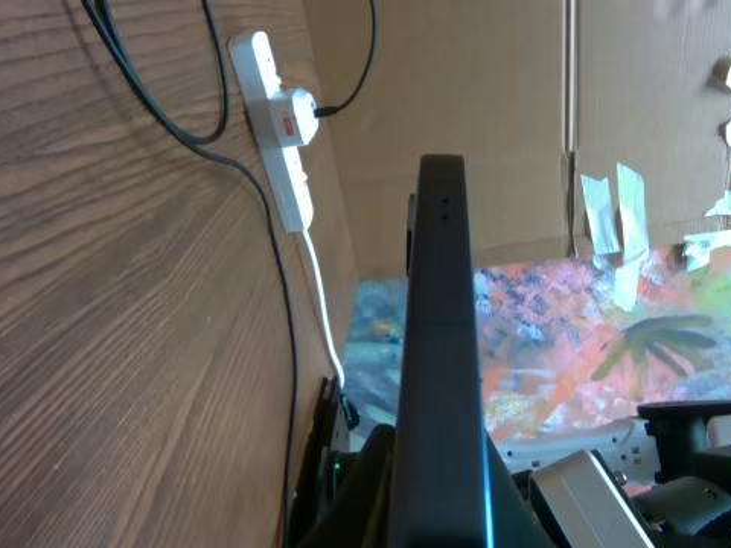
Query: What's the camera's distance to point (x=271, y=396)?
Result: 47.3 centimeters
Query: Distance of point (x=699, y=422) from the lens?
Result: 45.8 centimeters
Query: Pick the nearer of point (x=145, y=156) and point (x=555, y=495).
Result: point (x=555, y=495)
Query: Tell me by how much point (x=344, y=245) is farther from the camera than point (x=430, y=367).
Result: 84.1 centimeters
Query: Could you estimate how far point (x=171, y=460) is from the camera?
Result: 30.1 centimeters
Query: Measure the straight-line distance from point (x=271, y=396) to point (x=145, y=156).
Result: 25.0 centimeters
